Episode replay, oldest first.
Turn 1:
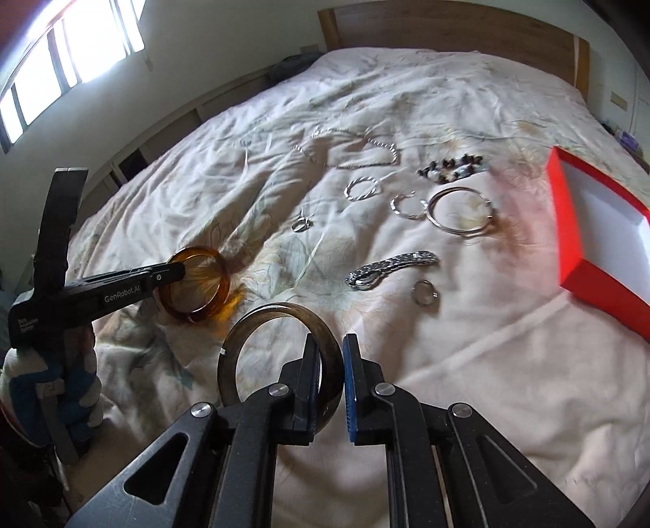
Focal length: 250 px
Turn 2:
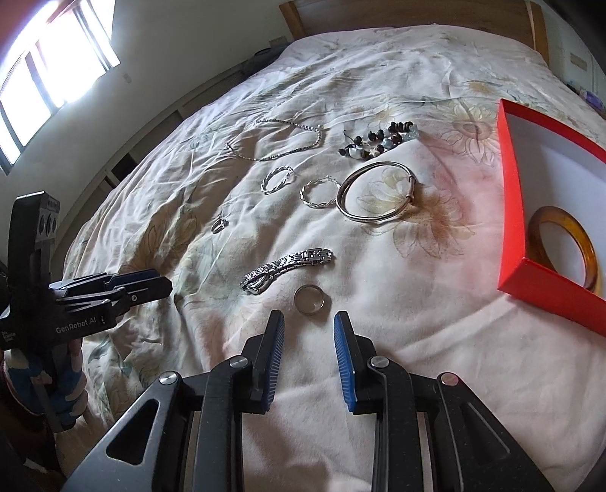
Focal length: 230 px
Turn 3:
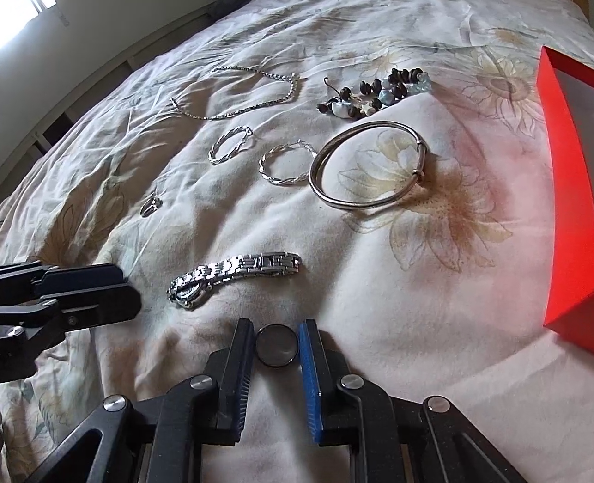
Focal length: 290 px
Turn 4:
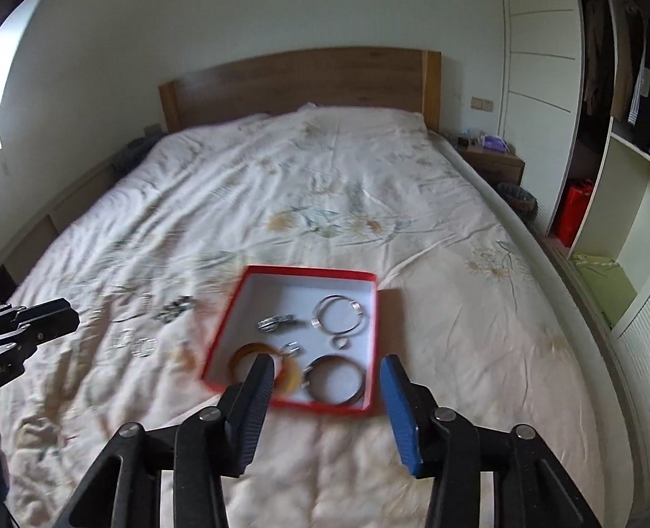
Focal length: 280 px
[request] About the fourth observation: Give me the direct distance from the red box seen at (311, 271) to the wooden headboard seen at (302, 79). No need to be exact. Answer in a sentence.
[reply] That's roughly 157 cm.
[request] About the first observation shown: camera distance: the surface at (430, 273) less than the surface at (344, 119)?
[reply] yep
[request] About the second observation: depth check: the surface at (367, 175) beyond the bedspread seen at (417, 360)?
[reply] yep
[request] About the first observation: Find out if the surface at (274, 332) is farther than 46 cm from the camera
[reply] nope
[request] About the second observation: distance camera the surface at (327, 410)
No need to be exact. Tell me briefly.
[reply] 11 cm.
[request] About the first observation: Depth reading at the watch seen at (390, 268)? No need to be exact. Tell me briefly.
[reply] Roughly 20 cm from the viewpoint.
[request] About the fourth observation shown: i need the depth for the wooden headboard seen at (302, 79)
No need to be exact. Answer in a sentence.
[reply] It's roughly 147 cm from the lens.
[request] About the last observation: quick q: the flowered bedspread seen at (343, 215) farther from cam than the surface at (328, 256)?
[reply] yep
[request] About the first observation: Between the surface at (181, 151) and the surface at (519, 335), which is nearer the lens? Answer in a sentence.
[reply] The nearer one is the surface at (519, 335).
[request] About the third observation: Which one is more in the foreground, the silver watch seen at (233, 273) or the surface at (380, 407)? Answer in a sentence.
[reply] Pretty sure it's the surface at (380, 407).
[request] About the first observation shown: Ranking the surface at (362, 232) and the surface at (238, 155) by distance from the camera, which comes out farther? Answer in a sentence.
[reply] It would be the surface at (238, 155).
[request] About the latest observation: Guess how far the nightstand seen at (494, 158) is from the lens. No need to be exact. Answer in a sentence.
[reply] The nightstand seen at (494, 158) sits about 136 cm away.
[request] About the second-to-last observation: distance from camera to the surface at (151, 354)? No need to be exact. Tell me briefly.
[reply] Maybe 12 cm.
